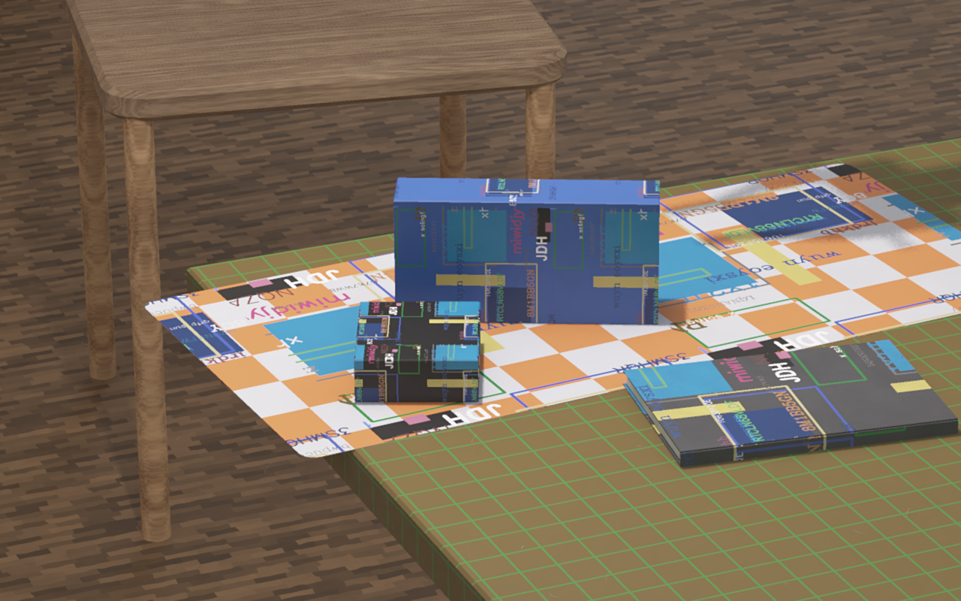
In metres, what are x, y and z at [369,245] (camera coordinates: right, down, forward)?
(-0.075, -0.037, 2.496)

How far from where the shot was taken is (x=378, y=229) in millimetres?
4248

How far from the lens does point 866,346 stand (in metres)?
2.31

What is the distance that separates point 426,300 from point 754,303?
21.5 centimetres

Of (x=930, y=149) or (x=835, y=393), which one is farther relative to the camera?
(x=930, y=149)

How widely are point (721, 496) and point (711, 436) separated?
0.06 metres

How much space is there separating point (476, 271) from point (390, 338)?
10.3cm

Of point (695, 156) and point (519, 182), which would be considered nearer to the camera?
point (519, 182)

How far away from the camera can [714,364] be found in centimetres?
229.2

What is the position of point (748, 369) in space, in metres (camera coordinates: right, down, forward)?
(0.166, 0.043, 2.285)

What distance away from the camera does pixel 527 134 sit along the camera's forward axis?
3.47 meters

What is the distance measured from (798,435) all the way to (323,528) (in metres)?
1.41

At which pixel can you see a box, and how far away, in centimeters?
[417, 351], 226.5 centimeters

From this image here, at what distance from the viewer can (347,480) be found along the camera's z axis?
2225mm

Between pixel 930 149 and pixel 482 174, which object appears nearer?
pixel 930 149

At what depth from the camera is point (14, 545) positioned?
3532mm

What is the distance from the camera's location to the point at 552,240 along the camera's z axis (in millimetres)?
2350

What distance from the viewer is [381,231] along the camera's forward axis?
4242 mm
